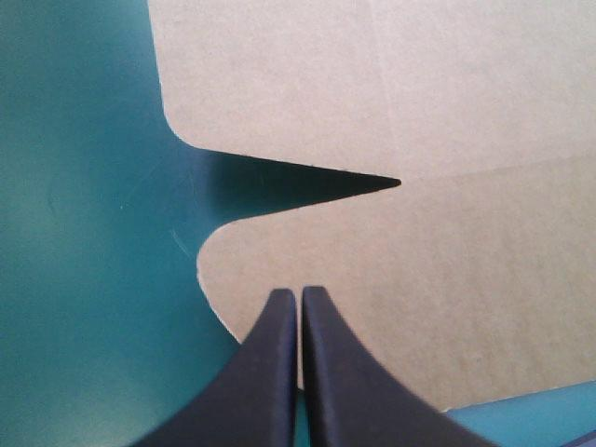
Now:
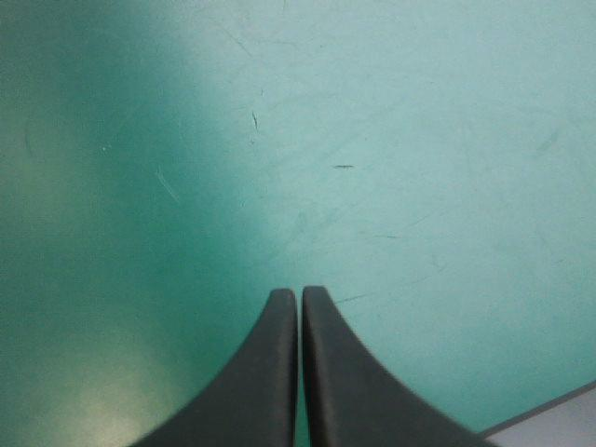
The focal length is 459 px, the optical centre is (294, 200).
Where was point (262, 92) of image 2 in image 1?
hidden
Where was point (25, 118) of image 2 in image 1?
[50, 178]
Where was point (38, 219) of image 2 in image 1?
[58, 274]
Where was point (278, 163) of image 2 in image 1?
hidden
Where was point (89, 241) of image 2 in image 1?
[106, 295]
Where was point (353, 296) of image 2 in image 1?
hidden
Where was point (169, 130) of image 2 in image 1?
[183, 190]
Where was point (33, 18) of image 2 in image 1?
[61, 86]
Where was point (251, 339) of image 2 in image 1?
on the gripper
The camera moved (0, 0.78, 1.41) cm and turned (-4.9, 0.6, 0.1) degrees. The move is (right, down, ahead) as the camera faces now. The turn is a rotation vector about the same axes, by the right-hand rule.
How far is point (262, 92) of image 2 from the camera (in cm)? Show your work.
In image 1: hidden, so can't triangulate
Depth ≈ 23.2 cm
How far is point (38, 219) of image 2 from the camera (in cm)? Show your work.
In image 1: (58, 274)
Lens distortion: small
Corrected for the turn = (58, 274) rotated by (4.9, -0.6, -0.1) degrees = (54, 235)
Disparity in x = 54 - 38 = 16 px
Pixels from centre = 54 - 294 = -240 px
Depth = (focal length · move right - pixels from centre · move ahead) / disparity = (459 · 0 - (-240) · 1.41) / 16 = (0 - (-338.4)) / 16 = 338.4 / 16 = 21.1 cm
